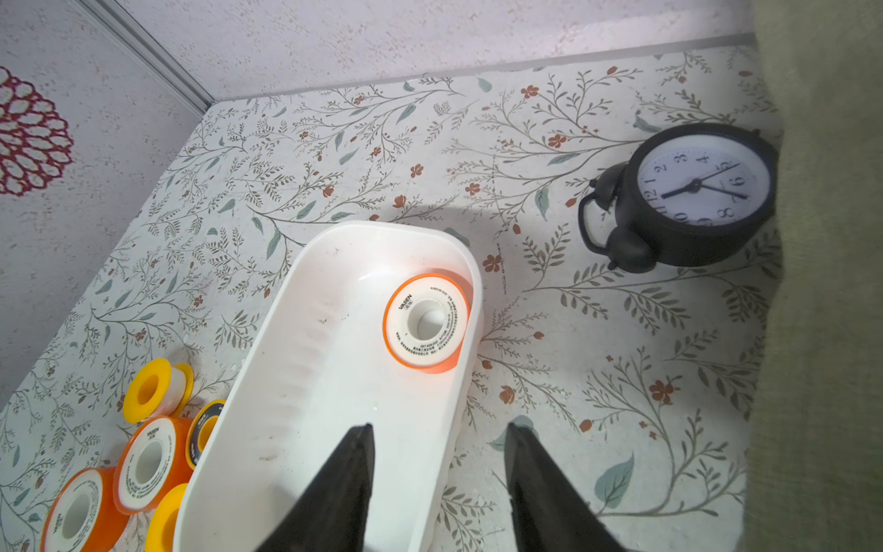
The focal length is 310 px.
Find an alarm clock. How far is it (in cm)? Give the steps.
Position in the image: (691, 190)
Edges: (670, 128), (686, 266)
Span in pixels = √((686 − 670)² + (266 − 128)²) = 139 px
Real span ≈ 9.4 cm
Depth = focal length × real span / span in pixels = 310 × 9.4 / 139 = 21.0 cm
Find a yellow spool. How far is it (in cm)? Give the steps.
Position in the image: (145, 403)
Edges: (129, 387), (188, 400)
Span in pixels = √((188 − 129)² + (400 − 387)²) = 60 px
Real span ≈ 6.2 cm
Depth = focal length × real span / span in pixels = 310 × 6.2 / 60 = 32.0 cm
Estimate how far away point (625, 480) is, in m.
0.187
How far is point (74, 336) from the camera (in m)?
0.440
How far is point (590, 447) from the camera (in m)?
0.198
